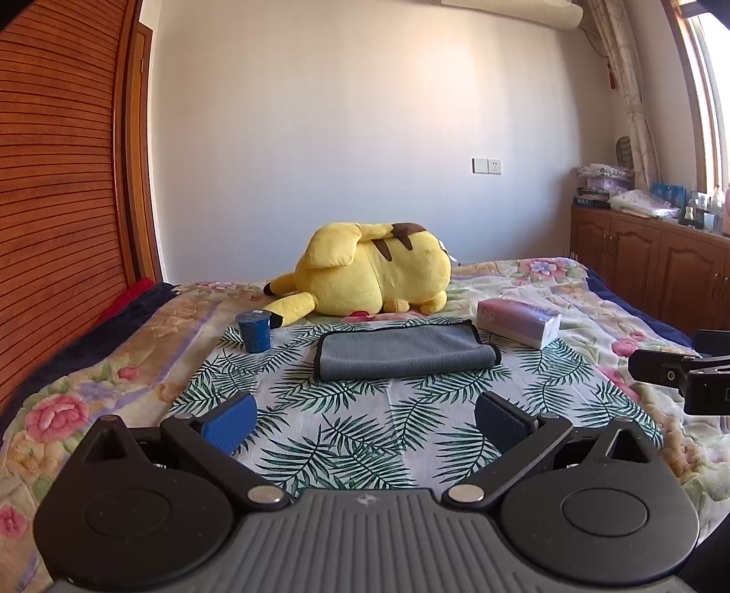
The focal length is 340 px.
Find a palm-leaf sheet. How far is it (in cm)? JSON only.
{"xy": [346, 438], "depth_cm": 37.9}
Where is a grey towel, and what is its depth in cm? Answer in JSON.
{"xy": [405, 349], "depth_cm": 56.9}
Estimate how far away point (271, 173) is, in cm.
163.5
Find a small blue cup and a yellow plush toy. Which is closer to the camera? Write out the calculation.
Small blue cup: pixel (255, 330), depth ≈ 58.0 cm
Yellow plush toy: pixel (374, 278), depth ≈ 79.3 cm
Depths: 58.0 < 79.3
Answer: small blue cup
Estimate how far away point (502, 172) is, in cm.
167.0
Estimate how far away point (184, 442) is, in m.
0.08
